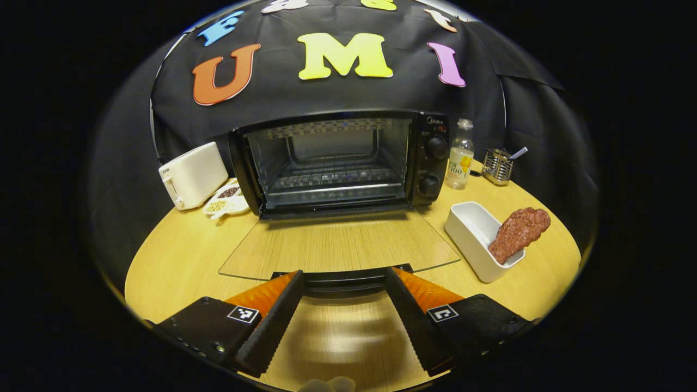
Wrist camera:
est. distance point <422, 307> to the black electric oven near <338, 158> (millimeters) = 412
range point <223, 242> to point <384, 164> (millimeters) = 369
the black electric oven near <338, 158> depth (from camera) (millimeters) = 434
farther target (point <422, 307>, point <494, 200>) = point <494, 200>
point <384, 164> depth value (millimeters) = 358
